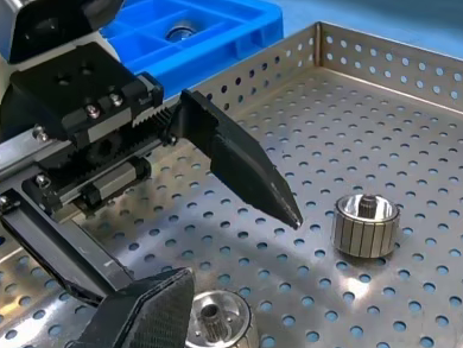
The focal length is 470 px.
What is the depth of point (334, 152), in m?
0.326
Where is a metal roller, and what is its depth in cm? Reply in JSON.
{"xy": [367, 220], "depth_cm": 23.7}
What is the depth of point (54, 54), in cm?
16.5
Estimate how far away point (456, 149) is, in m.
0.324
